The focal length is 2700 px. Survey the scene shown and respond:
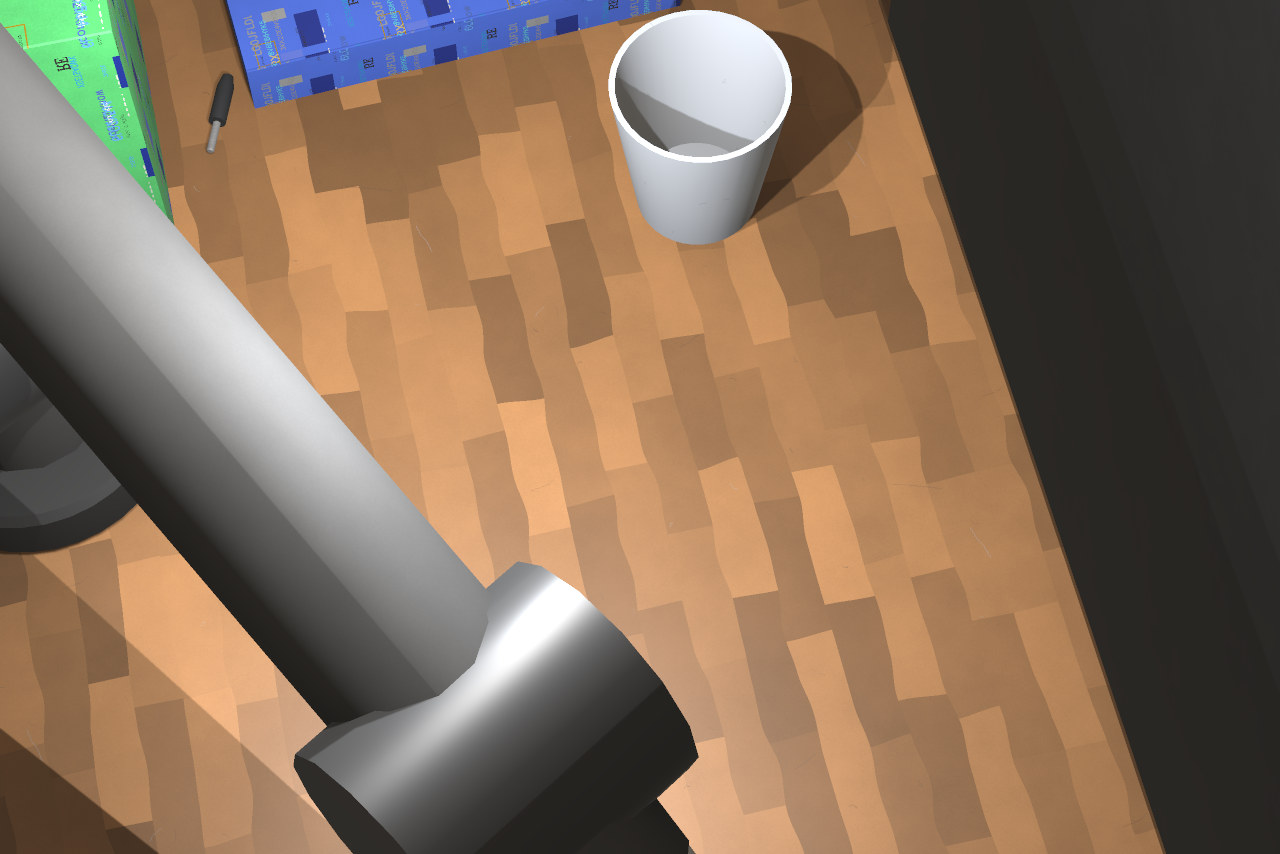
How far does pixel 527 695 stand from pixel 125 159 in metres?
0.43

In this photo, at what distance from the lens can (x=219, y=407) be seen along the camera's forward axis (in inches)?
37.64

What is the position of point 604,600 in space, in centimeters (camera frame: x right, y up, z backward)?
(-1.7, -8.2, -126.8)

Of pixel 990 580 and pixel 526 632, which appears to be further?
pixel 990 580

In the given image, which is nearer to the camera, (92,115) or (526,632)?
(526,632)

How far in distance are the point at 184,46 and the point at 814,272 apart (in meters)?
0.35

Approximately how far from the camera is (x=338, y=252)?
4.444 ft

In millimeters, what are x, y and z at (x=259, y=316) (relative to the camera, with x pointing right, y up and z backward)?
(-189, 55, -1338)

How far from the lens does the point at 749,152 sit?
1.27m

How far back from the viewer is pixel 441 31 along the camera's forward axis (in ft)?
4.54

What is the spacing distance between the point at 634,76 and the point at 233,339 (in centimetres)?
39.9

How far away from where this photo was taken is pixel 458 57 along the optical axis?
55.37 inches

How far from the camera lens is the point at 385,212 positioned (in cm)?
136.5

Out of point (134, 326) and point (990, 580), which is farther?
point (990, 580)

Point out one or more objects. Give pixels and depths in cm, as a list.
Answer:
- cup (699, 112): 136.0 cm

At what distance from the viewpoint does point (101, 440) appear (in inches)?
38.17

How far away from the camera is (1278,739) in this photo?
5.163 feet

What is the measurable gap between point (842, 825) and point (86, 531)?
1.246 ft
